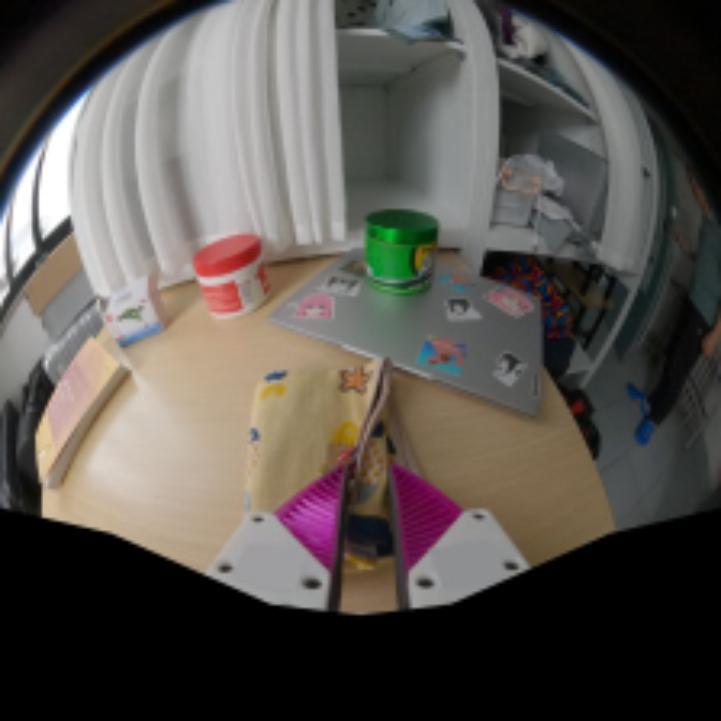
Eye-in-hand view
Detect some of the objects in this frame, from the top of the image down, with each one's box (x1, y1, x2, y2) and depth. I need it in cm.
- clear plastic bag: [499, 154, 563, 196], 38.9 cm
- gray storage box: [492, 187, 534, 225], 44.9 cm
- green jar: [367, 209, 438, 296], 29.6 cm
- white jar with red lid: [193, 235, 270, 319], 30.4 cm
- silver laptop: [270, 251, 544, 415], 28.8 cm
- small white box: [103, 274, 167, 348], 30.7 cm

